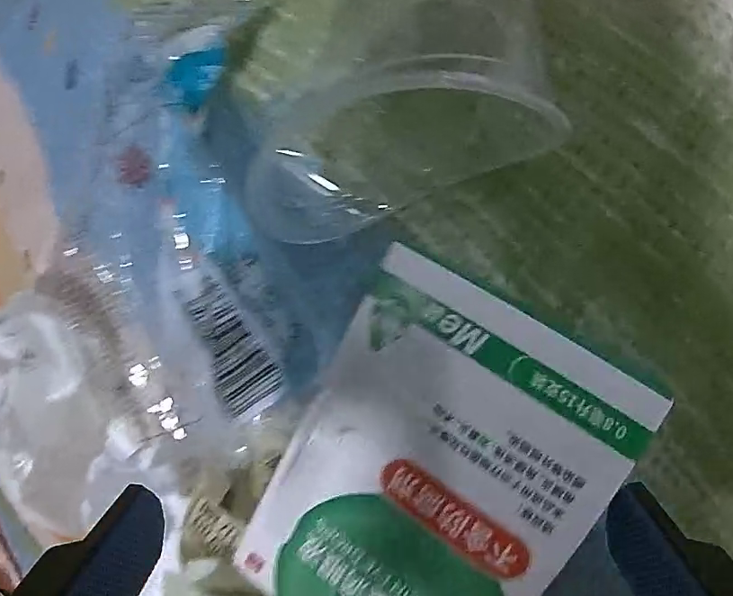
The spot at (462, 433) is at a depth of 10.1 cm.
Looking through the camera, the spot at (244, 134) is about 18.0 cm away.
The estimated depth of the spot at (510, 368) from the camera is 9.8 cm.
